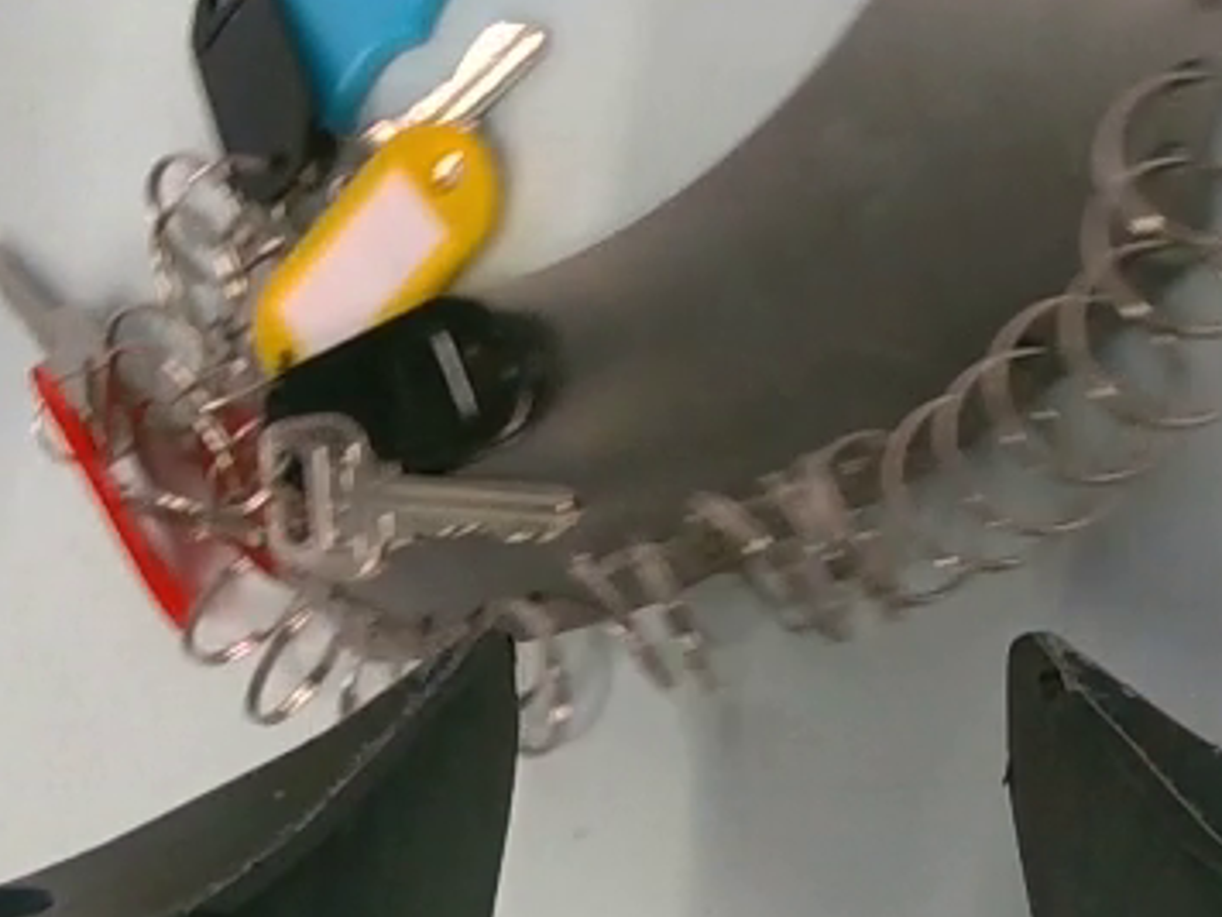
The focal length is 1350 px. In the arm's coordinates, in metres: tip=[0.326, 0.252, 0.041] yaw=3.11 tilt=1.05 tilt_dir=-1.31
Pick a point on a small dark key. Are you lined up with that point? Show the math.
Small dark key: at (259, 94)
Spot straight below the gripper: (850, 662)
Offset right in the image ~ -0.094 m
Offset up in the image ~ 0.088 m
Image right, in the arm's axes = (cos(yaw), sin(yaw)) = (cos(3.11), sin(3.11)) = (-1.000, 0.032)
Image up, in the arm's axes = (-sin(yaw), cos(yaw)) = (-0.032, -1.000)
Move = offset right * image right + offset up * image up = -0.094 * (-1.000, 0.032) + 0.088 * (-0.032, -1.000) = (0.091, -0.091) m
Goal = tip + move = (0.326, 0.252) + (0.091, -0.091) = (0.417, 0.161) m
Distance to move = sqrt(0.091**2 + (-0.091)**2) = 0.129 m
Lined up (within 0.02 m)? 0.129 >= 0.02, so no
